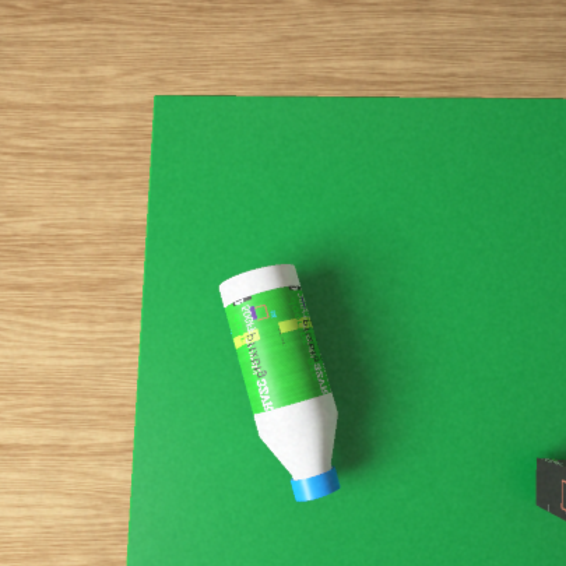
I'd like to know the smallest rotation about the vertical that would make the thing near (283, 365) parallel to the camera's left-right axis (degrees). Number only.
74
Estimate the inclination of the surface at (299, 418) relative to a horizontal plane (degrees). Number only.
5
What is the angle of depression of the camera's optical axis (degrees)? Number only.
80
